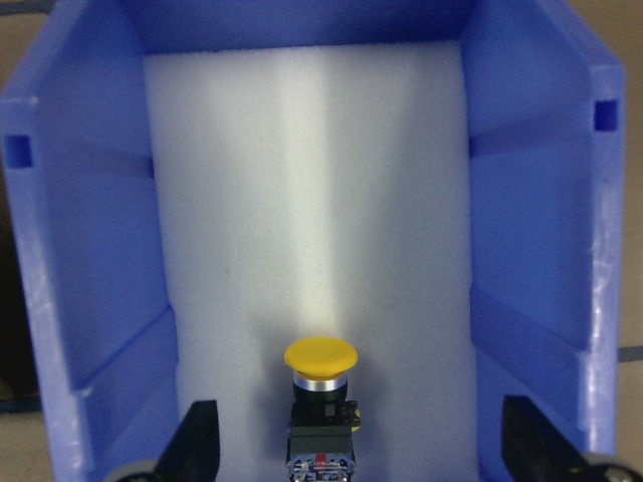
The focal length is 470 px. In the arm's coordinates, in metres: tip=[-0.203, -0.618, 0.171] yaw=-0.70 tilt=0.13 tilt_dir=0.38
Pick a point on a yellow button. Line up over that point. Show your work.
Yellow button: at (323, 358)
Going straight down, the gripper lands at: (336, 351)
Gap right in the picture ≈ -0.008 m
Gap up in the picture ≈ -0.003 m
Picture right, in the arm's axes = (cos(yaw), sin(yaw)) = (cos(-0.70), sin(-0.70)) = (0.765, -0.644)
Picture up, in the arm's axes = (-sin(yaw), cos(yaw)) = (0.644, 0.765)
Move = gap right * picture right + gap up * picture up = -0.008 * (0.765, -0.644) + (-0.003) * (0.644, 0.765) = (-0.008, 0.003) m
Target = tip + move = (-0.203, -0.618) + (-0.008, 0.003) = (-0.211, -0.615) m
Distance to move = sqrt((-0.008)^2 + 0.003^2) = 0.009 m
Lined up before moving (within 0.02 m)? 0.009 < 0.02, so yes
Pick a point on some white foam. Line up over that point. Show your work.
White foam: at (311, 166)
Going straight down, the gripper lands at: (336, 351)
Gap right in the picture ≈ -0.011 m
Gap up in the picture ≈ 0.101 m
Picture right, in the arm's axes = (cos(yaw), sin(yaw)) = (cos(-0.70), sin(-0.70)) = (0.765, -0.644)
Picture up, in the arm's axes = (-sin(yaw), cos(yaw)) = (0.644, 0.765)
Move = gap right * picture right + gap up * picture up = -0.011 * (0.765, -0.644) + 0.101 * (0.644, 0.765) = (0.057, 0.084) m
Target = tip + move = (-0.203, -0.618) + (0.057, 0.084) = (-0.146, -0.534) m
Distance to move = sqrt(0.057^2 + 0.084^2) = 0.102 m
Lined up before moving (within 0.02 m)? 0.102 >= 0.02, so no
